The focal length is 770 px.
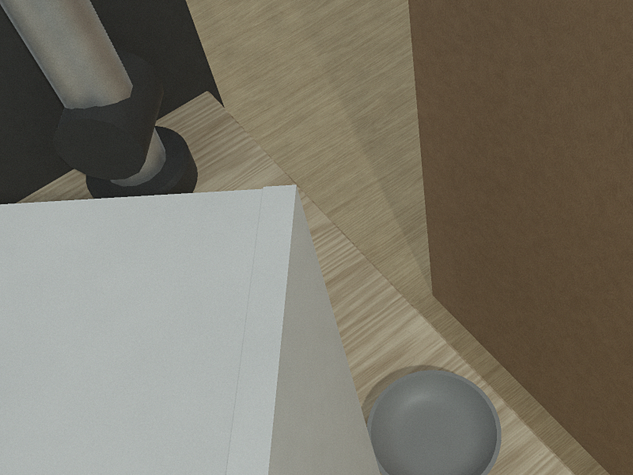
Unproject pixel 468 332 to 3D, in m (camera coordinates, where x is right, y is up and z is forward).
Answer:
(0.273, -0.170, 1.384)

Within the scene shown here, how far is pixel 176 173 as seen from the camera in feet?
2.235

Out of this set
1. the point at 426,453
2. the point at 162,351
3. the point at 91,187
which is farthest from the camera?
the point at 91,187

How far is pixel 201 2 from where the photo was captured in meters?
2.096

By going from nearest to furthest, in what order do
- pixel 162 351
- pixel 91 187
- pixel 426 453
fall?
pixel 162 351 < pixel 426 453 < pixel 91 187

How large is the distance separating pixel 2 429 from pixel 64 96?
424 mm

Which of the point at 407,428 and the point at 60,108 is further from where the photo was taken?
the point at 60,108

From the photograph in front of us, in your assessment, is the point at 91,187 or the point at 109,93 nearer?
the point at 109,93

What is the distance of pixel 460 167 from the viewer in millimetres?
1037

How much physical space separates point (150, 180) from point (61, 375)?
18.40 inches

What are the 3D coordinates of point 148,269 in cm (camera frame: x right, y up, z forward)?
(-5.4, -1.0, 24.7)

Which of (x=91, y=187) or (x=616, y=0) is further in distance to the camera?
(x=91, y=187)

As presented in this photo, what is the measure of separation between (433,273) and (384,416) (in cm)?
84.4

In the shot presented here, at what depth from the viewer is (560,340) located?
107.8 cm

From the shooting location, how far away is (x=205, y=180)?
2.355 feet

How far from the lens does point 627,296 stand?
86.5 centimetres

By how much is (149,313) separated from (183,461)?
0.165 feet

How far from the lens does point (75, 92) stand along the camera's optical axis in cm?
59.0

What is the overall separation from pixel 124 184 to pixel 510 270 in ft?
2.001

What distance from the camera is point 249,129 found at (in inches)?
70.03

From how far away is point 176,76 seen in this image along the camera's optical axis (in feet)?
2.485

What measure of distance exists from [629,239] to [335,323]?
22.42 inches

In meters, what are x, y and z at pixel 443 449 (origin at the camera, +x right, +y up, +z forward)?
(0.087, -0.146, 0.529)
